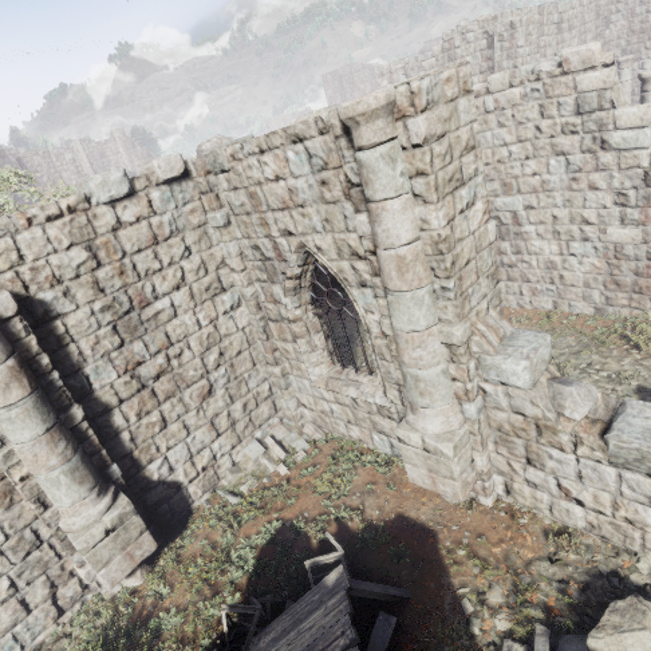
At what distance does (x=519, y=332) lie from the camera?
6320 millimetres

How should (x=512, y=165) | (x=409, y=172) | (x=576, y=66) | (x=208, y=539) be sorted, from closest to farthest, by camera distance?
(x=409, y=172), (x=208, y=539), (x=576, y=66), (x=512, y=165)

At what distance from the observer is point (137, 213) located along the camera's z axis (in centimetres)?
746

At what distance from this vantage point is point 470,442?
6.85m

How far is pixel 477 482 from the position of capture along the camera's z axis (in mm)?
7244

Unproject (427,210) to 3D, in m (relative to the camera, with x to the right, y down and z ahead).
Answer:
(1.22, -1.38, 5.19)

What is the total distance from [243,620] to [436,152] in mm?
7043

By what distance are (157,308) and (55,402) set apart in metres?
2.31

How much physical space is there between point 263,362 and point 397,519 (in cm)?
435

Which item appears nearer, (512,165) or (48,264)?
(48,264)

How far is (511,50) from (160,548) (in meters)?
21.5

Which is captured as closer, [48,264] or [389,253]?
[389,253]

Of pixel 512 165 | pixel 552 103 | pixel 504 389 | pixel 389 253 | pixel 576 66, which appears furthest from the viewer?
pixel 512 165

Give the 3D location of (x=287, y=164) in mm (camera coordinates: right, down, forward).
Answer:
(-612, -2535, 6646)

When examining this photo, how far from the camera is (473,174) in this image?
18.4 ft

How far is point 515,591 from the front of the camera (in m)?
6.04

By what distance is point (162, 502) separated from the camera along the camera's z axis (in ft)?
28.2

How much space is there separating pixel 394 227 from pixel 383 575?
529 cm

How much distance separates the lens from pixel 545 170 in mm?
10453

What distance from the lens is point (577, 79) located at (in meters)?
9.12

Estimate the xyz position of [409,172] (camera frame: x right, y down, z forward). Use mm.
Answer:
(979, -1821, 5086)

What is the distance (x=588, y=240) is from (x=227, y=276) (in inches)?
340

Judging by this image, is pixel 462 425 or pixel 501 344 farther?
pixel 462 425
